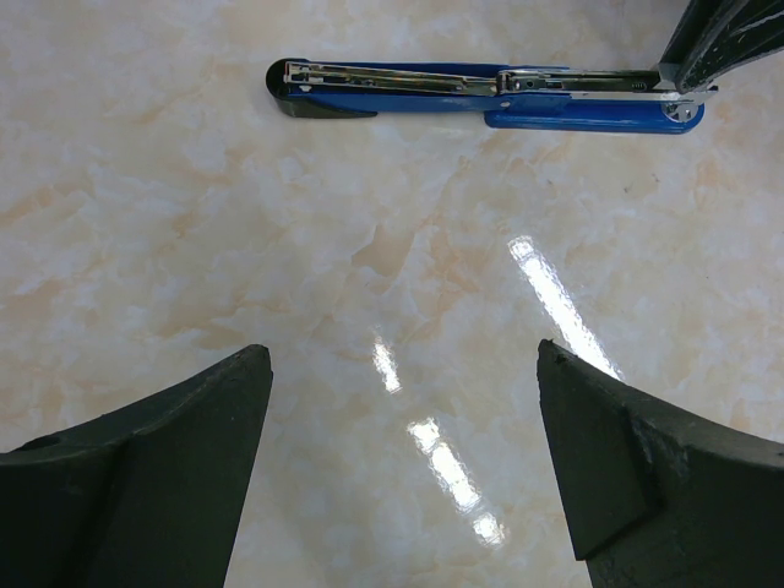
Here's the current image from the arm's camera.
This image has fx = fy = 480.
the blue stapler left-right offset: Right by 167 mm.
